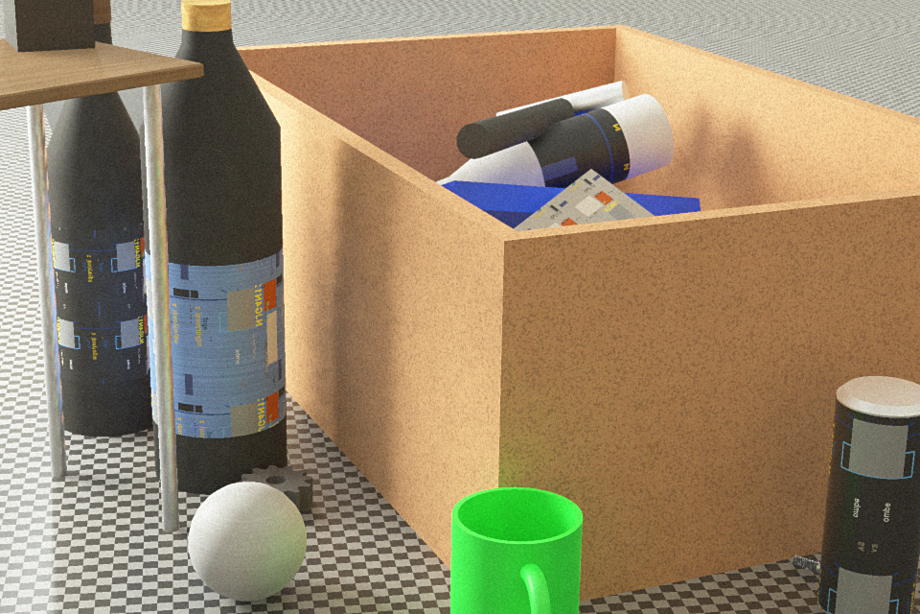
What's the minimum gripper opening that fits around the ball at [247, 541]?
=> I'd say 7 centimetres.
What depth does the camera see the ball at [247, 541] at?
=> About 92 centimetres from the camera.
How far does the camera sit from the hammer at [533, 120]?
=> The depth is 127 centimetres.
